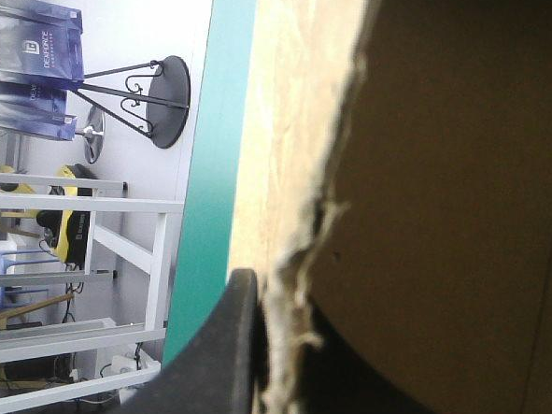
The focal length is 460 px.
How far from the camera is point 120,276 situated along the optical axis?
2.467 meters

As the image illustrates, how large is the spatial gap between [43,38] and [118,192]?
851 millimetres

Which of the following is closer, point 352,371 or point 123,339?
point 352,371

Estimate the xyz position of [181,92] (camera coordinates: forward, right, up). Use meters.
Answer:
(2.001, -0.415, 0.507)

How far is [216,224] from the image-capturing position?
0.428m

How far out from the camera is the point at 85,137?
2849 millimetres

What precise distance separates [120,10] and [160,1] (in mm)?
468

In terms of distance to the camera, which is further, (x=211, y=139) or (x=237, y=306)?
(x=211, y=139)

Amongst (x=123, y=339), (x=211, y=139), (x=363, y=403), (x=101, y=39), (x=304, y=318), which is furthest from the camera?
(x=101, y=39)

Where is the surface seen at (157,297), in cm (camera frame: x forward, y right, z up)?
(186.4, -47.3, -36.1)

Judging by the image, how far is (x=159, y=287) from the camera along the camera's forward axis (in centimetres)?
186.0

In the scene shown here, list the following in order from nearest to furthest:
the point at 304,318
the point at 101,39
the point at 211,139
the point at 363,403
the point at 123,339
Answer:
the point at 363,403 < the point at 304,318 < the point at 211,139 < the point at 123,339 < the point at 101,39

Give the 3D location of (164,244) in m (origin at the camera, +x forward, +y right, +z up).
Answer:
(1.835, -0.440, -0.148)

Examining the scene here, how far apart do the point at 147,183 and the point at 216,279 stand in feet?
6.343

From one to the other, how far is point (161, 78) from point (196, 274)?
188.2cm

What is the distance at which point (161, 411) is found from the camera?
0.209 ft

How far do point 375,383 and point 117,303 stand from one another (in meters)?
2.618

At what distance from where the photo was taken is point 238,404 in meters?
0.065

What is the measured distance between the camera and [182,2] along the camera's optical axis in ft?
6.721

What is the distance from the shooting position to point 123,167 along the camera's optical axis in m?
2.465

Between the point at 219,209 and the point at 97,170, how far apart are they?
8.295ft

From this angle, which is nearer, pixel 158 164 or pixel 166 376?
pixel 166 376

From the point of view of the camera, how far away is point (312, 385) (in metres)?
0.070
